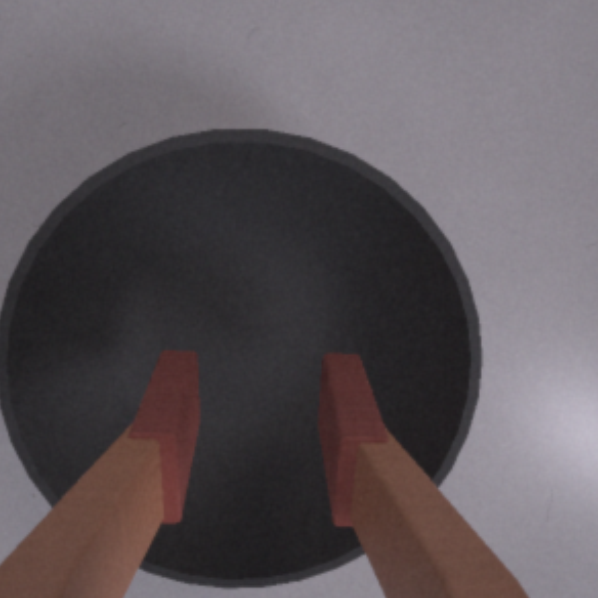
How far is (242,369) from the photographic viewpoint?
169mm

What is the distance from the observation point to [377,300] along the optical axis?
16.2cm

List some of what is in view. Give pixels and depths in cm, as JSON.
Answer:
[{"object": "bowl", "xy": [259, 318], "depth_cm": 16.6}]

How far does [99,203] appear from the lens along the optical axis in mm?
129

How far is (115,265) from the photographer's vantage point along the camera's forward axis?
14.9cm

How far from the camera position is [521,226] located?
173mm

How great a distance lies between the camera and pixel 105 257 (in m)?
0.15

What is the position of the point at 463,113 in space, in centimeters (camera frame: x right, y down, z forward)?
(4.9, -5.6, 16.3)

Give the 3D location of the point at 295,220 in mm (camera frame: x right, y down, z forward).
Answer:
(-1, -23, 155)

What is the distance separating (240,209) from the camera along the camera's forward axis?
0.15 meters

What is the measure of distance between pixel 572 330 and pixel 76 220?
0.16 meters

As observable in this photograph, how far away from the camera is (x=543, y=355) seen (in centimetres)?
18.4
